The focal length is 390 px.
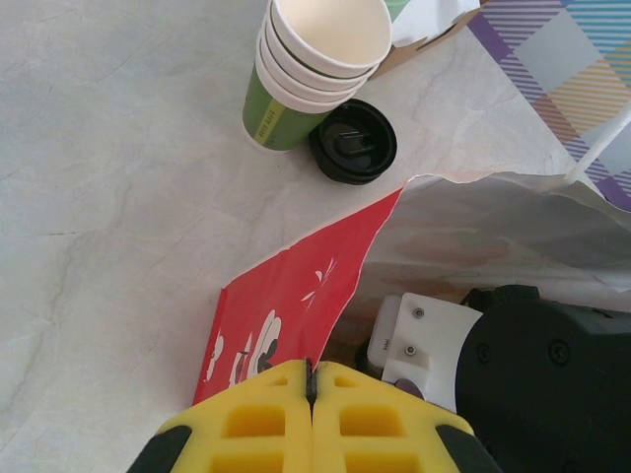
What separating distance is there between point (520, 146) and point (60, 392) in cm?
59.5

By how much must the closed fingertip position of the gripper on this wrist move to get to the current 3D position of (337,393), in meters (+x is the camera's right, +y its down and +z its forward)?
(0.005, -0.005, -0.019)

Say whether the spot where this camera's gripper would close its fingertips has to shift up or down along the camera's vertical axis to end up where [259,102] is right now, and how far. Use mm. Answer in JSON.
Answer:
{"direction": "up", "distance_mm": 147}

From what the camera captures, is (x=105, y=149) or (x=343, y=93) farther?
(x=105, y=149)

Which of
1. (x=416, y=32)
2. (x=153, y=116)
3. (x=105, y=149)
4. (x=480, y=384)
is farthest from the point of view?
(x=416, y=32)

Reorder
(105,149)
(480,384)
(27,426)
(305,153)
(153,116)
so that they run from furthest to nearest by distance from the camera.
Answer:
(305,153) → (153,116) → (105,149) → (27,426) → (480,384)

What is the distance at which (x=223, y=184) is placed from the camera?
36.2 centimetres

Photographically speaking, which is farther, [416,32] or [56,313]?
[416,32]

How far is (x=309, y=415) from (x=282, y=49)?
0.801 ft

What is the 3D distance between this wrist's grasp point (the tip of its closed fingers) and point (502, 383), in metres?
0.06

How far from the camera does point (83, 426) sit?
10.83 inches

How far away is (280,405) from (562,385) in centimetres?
7.9

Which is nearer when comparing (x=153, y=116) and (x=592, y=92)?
(x=153, y=116)

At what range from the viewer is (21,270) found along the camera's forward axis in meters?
0.28

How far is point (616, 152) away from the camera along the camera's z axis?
0.61 meters

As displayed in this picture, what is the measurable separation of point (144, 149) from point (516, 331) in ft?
1.07

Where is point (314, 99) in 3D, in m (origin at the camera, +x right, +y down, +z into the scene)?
(0.003, -0.102, 0.284)

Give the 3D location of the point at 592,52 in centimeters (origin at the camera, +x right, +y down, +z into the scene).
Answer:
(40.6, -26.6, 55.2)

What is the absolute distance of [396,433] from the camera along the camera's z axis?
2.71 inches

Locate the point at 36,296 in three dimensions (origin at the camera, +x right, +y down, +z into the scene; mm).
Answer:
(-203, 43, 285)

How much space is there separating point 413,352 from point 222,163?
10.17 inches

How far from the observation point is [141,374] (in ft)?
0.97

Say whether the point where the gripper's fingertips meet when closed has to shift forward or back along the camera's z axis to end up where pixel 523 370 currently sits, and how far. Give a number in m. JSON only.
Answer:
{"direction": "forward", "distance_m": 0.020}

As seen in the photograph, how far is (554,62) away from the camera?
58.9cm

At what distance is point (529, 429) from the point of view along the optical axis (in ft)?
0.35

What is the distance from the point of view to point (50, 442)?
26.6cm

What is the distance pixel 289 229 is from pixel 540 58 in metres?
0.52
